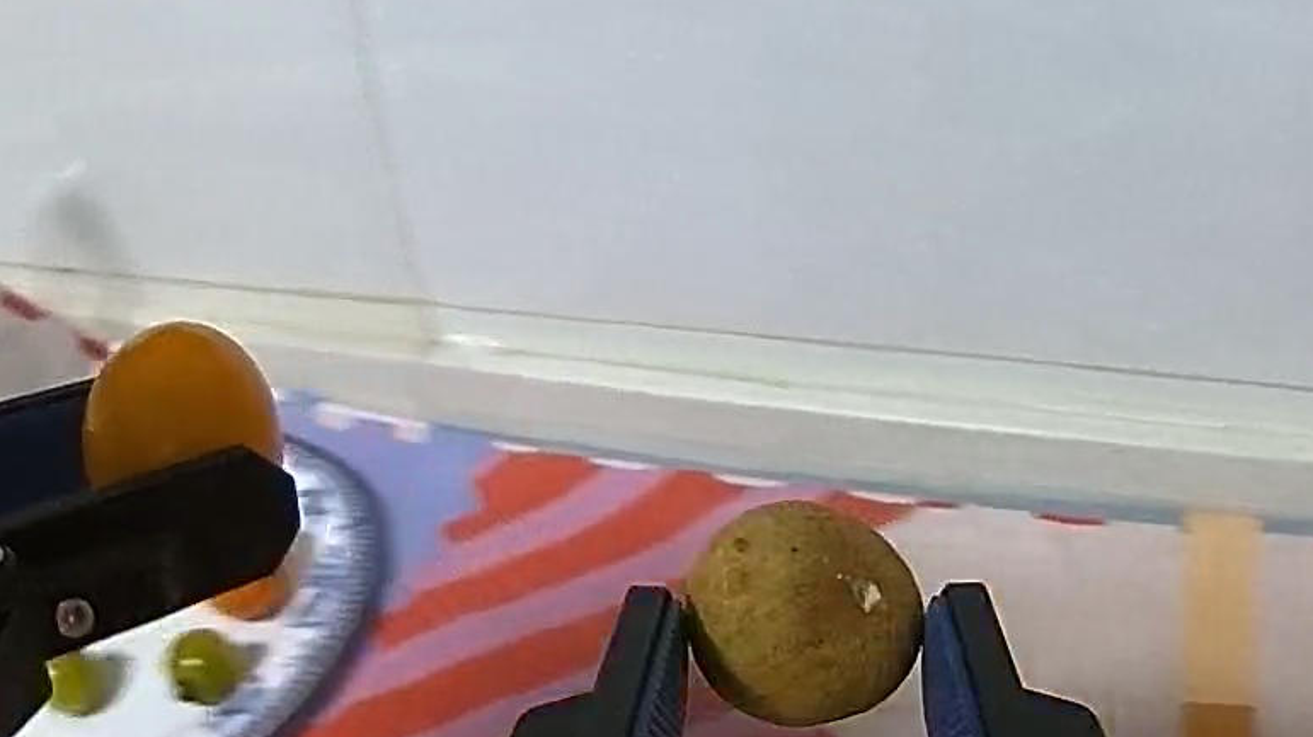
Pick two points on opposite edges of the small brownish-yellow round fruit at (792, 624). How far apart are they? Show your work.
Actual size: about 2.7 cm
Opposite edges: (720, 697), (881, 536)
Apparent size = sqrt((881 - 720)^2 + (697 - 536)^2) = 228 px
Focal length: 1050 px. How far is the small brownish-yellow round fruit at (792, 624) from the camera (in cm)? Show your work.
Depth = focal length * actual size / apparent size = 1050 * 2.7 / 228 = 12.4 cm
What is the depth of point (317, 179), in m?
0.41
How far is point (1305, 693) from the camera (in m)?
0.30
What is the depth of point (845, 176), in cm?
34.3
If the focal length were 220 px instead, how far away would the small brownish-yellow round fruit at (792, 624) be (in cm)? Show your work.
Depth = focal length * actual size / apparent size = 220 * 2.7 / 228 = 2.6 cm
